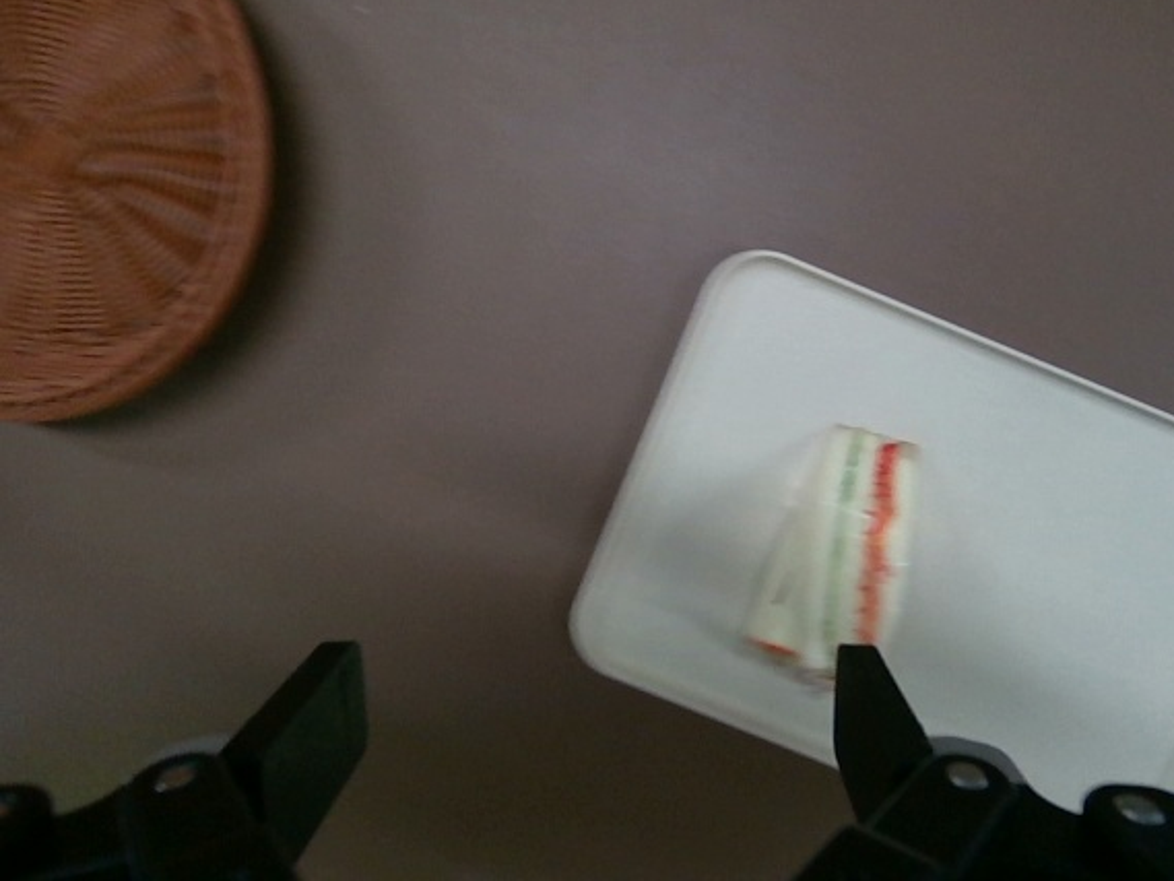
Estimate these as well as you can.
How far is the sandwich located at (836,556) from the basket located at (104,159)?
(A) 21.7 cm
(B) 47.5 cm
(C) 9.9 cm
B

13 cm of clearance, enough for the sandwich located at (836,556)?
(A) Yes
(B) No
A

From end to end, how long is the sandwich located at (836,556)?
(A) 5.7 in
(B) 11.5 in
A

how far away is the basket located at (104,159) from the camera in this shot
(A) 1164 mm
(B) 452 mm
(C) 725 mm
B

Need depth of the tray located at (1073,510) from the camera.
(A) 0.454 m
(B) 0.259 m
A

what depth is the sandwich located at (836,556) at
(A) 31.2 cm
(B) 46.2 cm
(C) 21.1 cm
B

